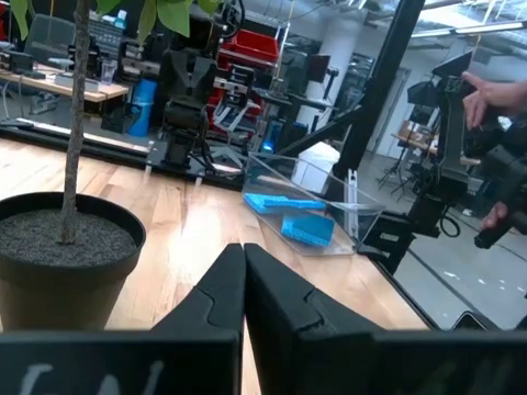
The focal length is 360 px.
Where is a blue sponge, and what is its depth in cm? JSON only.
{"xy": [305, 228], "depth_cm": 60.5}
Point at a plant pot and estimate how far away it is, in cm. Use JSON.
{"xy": [49, 296], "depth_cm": 23.5}
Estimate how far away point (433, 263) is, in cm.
297.4
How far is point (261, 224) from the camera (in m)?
0.641
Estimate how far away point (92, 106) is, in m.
1.942
